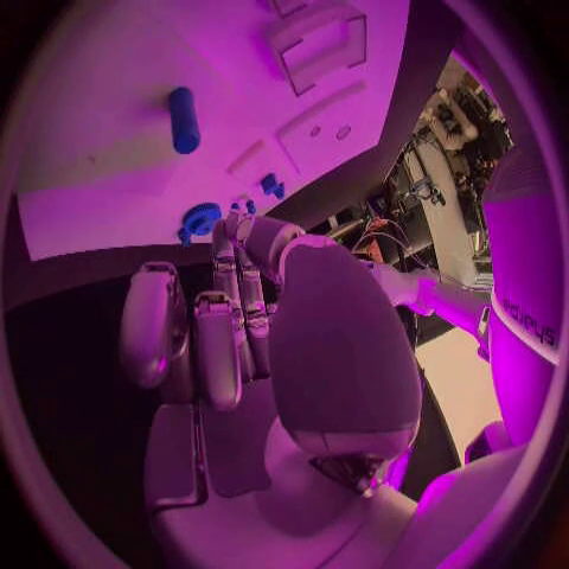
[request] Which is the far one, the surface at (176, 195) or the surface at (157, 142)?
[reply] The surface at (176, 195)
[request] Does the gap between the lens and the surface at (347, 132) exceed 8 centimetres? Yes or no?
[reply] Yes
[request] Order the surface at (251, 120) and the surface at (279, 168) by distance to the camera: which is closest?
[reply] The surface at (251, 120)
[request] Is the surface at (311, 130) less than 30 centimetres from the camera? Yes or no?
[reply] Yes
